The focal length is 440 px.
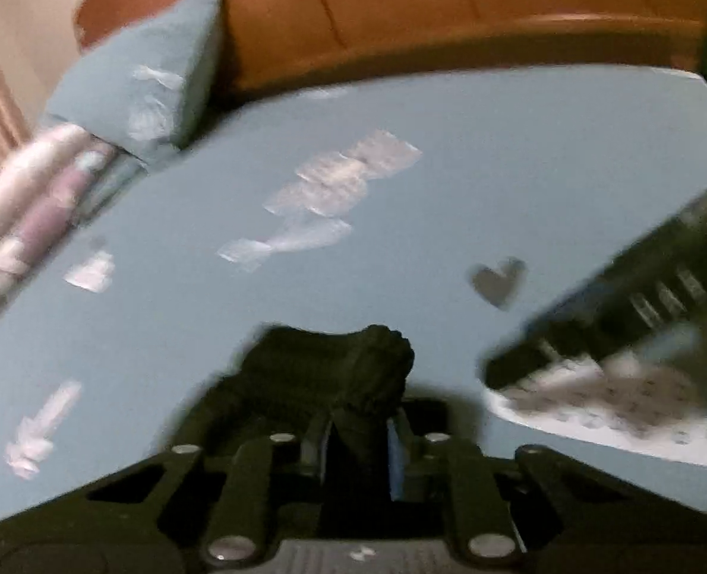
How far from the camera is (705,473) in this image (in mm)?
130

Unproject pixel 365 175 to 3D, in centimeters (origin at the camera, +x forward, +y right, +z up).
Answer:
(42.6, 1.2, 11.0)

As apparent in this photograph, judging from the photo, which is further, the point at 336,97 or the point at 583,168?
the point at 336,97

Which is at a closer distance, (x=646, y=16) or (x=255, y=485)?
(x=255, y=485)

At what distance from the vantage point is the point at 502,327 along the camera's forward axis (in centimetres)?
23.2

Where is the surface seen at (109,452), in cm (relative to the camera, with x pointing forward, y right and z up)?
(26.4, -17.5, -11.5)

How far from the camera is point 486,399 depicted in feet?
0.670

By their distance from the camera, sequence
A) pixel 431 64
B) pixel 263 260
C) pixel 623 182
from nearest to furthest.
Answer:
pixel 623 182, pixel 263 260, pixel 431 64

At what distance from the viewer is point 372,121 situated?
0.534 meters

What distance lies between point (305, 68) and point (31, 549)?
819 mm

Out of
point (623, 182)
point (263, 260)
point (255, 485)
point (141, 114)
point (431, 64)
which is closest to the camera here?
point (255, 485)

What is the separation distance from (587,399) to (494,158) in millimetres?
252

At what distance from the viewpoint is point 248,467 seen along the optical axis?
82 millimetres

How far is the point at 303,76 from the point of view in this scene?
0.749 m

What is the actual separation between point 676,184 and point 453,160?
0.200 m

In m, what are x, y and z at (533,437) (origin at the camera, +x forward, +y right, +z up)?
(0.180, 0.082, -0.067)

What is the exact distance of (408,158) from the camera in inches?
16.56

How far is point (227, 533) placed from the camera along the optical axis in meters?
0.060

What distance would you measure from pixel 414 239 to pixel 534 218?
0.290 feet

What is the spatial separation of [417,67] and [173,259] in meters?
0.461

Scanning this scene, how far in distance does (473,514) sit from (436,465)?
1.07 inches

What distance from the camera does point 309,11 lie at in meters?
0.665

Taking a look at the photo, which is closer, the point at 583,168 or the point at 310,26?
the point at 583,168
